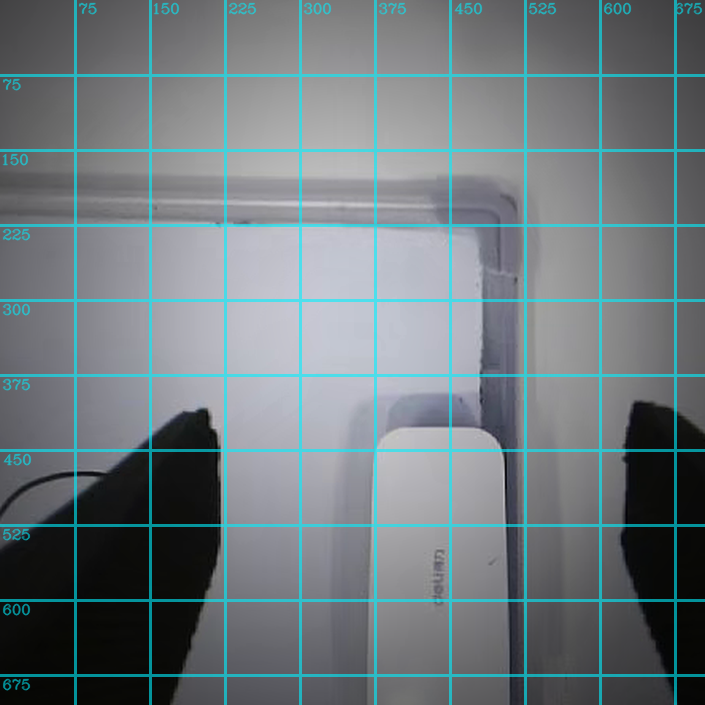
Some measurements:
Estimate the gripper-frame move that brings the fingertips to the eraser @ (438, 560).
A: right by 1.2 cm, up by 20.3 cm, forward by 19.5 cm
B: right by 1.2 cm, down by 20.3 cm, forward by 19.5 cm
B: right by 1.2 cm, down by 20.3 cm, forward by 19.5 cm
